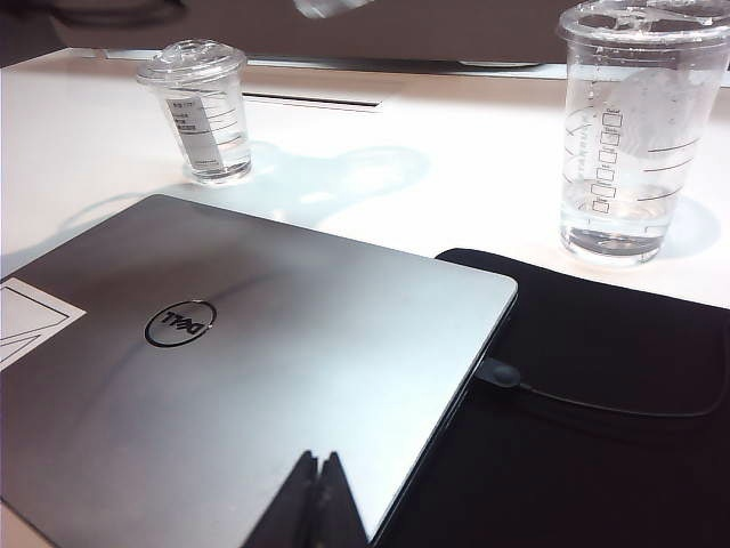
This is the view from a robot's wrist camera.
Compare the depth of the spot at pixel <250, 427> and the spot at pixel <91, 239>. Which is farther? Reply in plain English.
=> Depth comparison of the spot at pixel <250, 427> and the spot at pixel <91, 239>: the farther is the spot at pixel <91, 239>.
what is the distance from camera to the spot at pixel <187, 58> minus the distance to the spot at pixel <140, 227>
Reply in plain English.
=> From the camera, the spot at pixel <187, 58> is more distant than the spot at pixel <140, 227> by 63 millimetres.
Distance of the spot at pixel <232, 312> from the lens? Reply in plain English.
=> In this image, the depth of the spot at pixel <232, 312> is roughly 303 millimetres.
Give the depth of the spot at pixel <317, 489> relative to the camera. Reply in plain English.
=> Looking through the camera, the spot at pixel <317, 489> is about 96 millimetres away.
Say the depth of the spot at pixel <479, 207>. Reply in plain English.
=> The spot at pixel <479, 207> appears at a camera distance of 427 millimetres.
